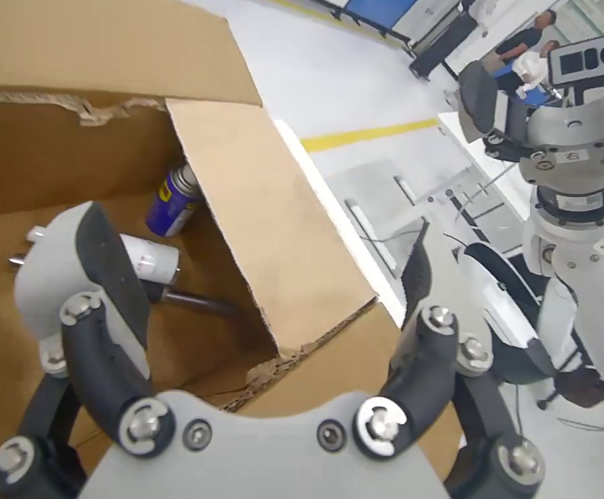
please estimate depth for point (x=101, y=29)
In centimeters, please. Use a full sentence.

Point (x=101, y=29) has a depth from the camera of 21.6 cm.

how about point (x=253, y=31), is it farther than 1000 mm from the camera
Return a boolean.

true

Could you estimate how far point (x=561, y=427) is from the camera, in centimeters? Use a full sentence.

Seen from the camera, point (x=561, y=427) lies at a depth of 211.2 cm.

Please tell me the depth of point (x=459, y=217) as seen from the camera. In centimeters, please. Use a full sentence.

The estimated depth of point (x=459, y=217) from the camera is 275.6 cm.

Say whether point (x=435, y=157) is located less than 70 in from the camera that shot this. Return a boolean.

false

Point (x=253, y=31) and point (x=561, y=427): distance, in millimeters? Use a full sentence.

A straight line from point (x=253, y=31) to point (x=561, y=427) would be 3296 mm long.

